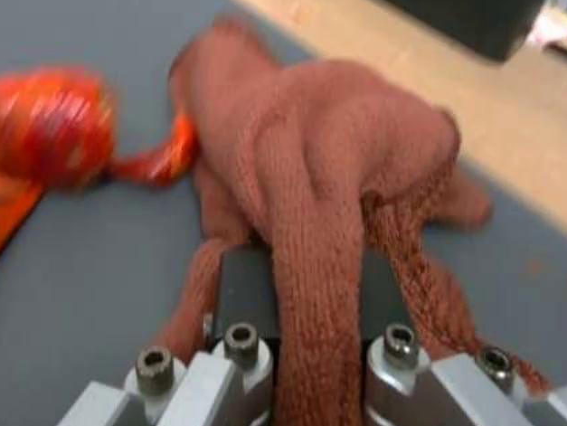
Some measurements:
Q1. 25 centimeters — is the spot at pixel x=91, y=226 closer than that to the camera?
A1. Yes.

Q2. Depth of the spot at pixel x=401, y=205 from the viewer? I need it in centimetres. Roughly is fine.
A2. 16 centimeters.

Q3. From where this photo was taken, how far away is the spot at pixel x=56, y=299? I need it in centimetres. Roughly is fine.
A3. 13 centimeters.

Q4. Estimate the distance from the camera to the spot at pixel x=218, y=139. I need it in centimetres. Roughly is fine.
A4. 14 centimeters.

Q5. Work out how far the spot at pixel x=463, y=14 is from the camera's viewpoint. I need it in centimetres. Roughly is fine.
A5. 35 centimeters.

